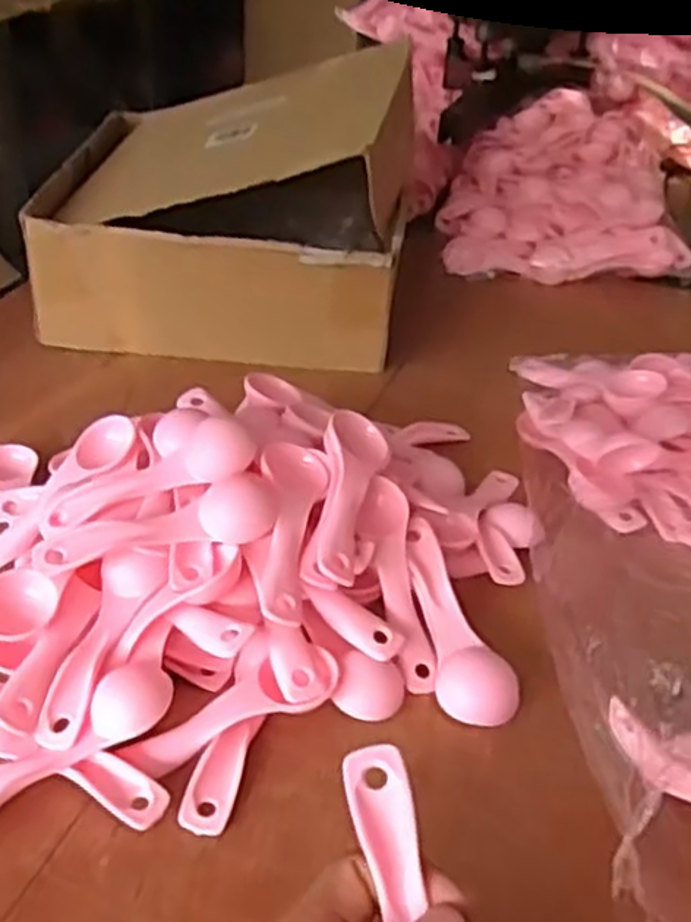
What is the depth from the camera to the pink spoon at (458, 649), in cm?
44.9
